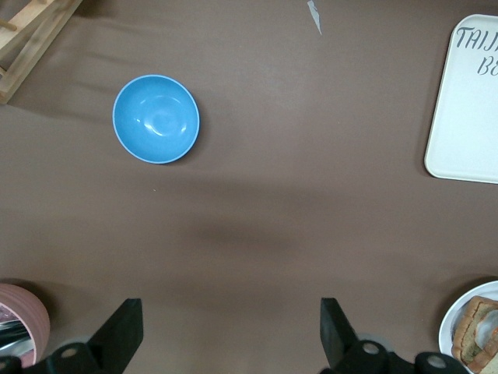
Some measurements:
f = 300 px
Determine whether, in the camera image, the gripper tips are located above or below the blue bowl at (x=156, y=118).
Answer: Below.
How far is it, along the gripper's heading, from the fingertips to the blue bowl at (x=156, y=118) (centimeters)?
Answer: 35.2
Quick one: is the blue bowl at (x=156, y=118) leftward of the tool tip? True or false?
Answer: True.
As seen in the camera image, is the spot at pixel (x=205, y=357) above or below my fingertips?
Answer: Below.
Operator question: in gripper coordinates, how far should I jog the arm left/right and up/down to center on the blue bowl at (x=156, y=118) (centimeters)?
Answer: 14.9 to the left / 15.1 up
